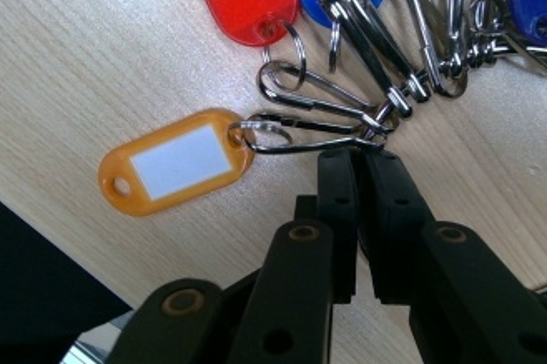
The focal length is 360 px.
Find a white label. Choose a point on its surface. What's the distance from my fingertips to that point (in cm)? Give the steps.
Where the fingertips would meet: at (353, 185), depth ≈ 11.2 cm
White label: at (185, 160), depth ≈ 10.2 cm
Forward = object depth − fingertip depth = 10.2 − 11.2 = -1.0 cm
Right of the fingertips ≈ -4.8 cm
Down from the fingertips ≈ -0.8 cm
Distance = √(forward² + right² + down²) = √((-1.0)² + (-4.8)² + (-0.8)²) = 5.0 cm
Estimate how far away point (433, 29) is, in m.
0.089
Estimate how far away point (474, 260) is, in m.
0.063
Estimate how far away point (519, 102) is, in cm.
10.1
